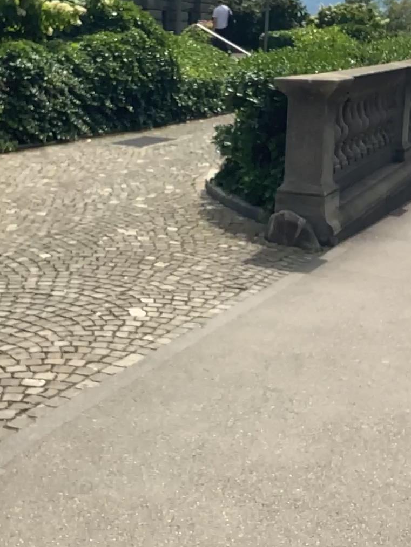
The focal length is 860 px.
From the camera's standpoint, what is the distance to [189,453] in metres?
3.22

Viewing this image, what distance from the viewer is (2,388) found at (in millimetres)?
3734

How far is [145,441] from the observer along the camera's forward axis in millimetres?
3301

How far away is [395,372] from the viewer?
13.8 ft

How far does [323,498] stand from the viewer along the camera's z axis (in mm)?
2962

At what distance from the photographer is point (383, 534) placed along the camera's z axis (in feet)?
9.05

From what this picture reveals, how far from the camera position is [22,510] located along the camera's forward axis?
2753 mm

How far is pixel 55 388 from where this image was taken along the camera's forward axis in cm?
378

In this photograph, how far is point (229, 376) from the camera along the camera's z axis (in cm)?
402
